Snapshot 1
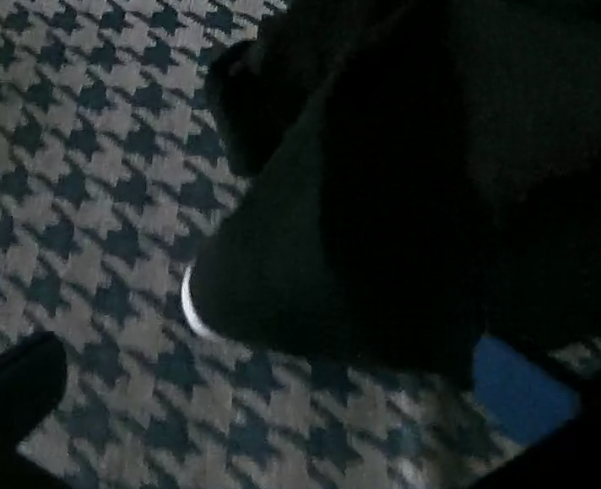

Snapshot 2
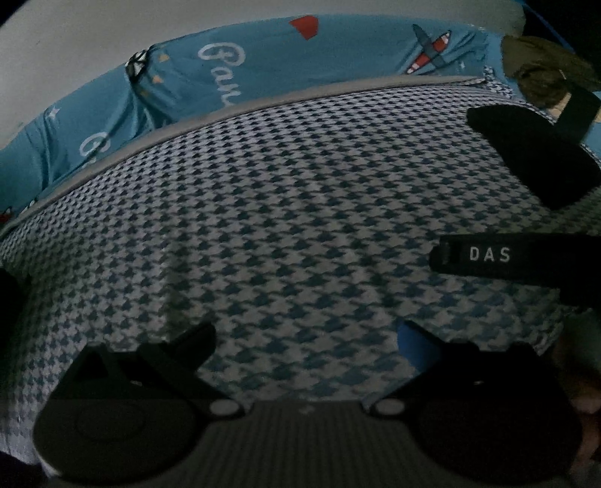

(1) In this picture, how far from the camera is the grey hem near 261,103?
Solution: It's roughly 43.3 centimetres from the lens.
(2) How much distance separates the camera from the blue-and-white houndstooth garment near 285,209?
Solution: Roughly 29.2 centimetres.
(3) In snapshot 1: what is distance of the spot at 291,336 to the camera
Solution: The spot at 291,336 sits about 17.4 centimetres away.
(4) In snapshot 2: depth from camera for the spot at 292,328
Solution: 21.5 centimetres, roughly.
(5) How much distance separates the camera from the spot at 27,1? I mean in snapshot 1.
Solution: Depth: 25.9 centimetres.
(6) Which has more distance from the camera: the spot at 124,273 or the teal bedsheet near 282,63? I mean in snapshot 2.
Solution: The teal bedsheet near 282,63, by depth.
